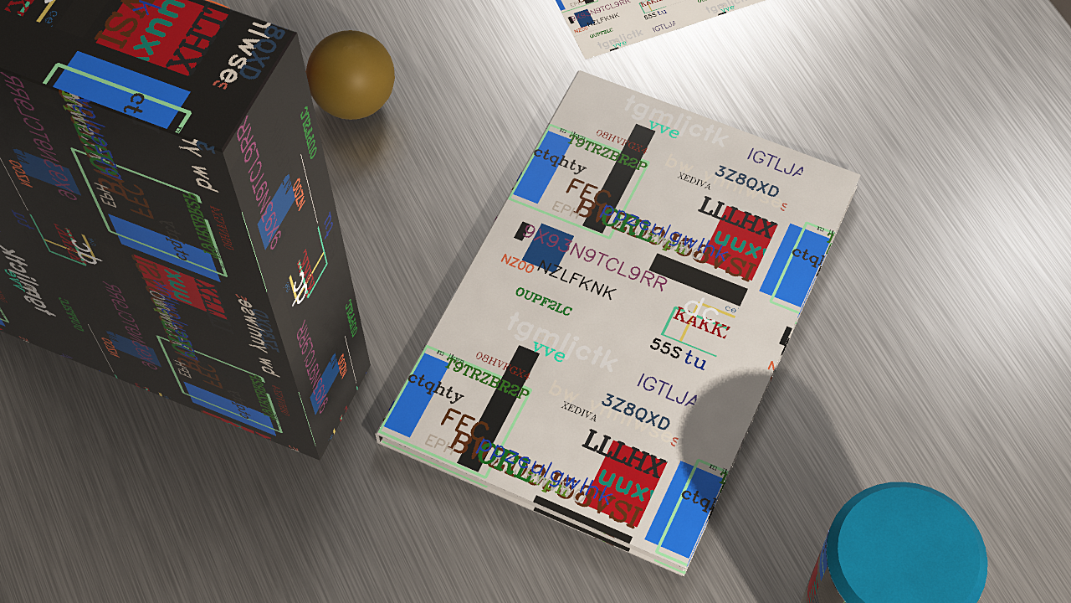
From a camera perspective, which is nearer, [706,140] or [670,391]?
[670,391]

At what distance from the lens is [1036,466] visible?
838 millimetres

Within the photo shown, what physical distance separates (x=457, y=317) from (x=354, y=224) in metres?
0.087

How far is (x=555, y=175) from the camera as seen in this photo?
909mm

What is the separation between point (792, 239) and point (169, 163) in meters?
0.379

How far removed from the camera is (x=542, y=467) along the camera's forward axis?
0.828m

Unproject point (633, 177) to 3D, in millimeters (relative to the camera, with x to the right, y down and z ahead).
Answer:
(53, -67, 907)

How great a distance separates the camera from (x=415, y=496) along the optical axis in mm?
834

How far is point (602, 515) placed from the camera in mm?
815

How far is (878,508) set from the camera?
69.9 centimetres

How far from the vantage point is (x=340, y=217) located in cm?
91.2

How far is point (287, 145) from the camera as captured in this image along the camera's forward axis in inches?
25.73

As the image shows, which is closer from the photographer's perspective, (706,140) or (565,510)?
(565,510)

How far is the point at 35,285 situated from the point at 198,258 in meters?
0.148

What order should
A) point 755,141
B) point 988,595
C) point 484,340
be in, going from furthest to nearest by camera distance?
point 755,141, point 484,340, point 988,595

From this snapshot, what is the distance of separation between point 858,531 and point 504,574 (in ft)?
0.639

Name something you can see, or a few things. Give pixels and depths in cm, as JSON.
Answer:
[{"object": "book", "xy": [622, 320], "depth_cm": 86.6}]

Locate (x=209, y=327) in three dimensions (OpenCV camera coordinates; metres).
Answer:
(-0.145, 0.011, 0.749)
